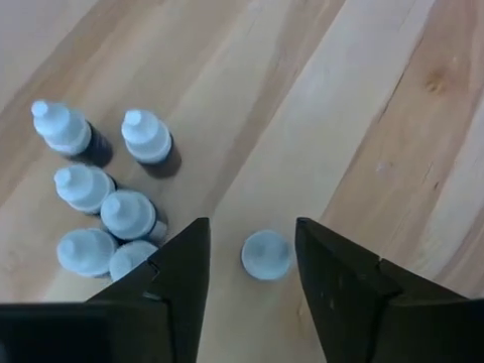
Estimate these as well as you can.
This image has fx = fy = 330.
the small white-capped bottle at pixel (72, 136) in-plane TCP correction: 7.3 cm left, 2.6 cm up
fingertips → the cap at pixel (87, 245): 5.8 cm
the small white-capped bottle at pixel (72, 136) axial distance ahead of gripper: 3.3 cm
